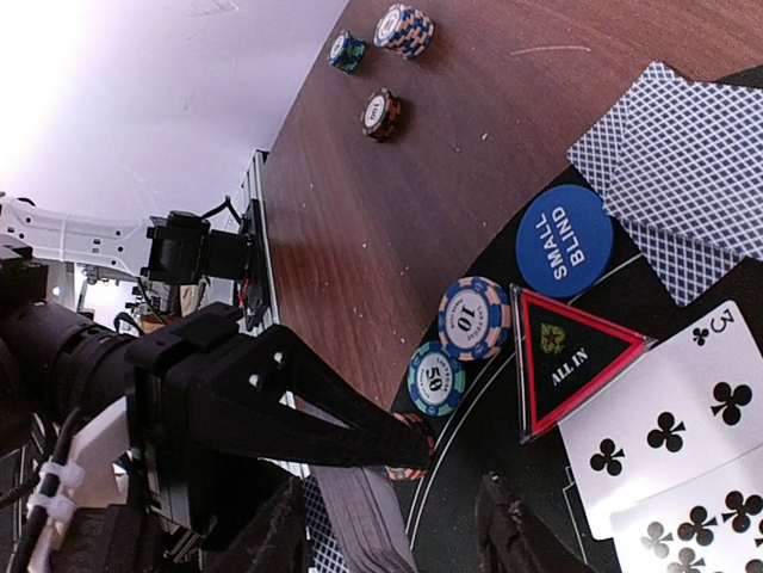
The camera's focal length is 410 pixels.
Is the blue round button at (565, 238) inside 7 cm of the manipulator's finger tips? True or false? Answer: false
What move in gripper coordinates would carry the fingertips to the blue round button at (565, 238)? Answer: right 7.3 cm, up 4.1 cm, forward 9.0 cm
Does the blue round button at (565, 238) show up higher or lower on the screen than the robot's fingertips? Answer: higher
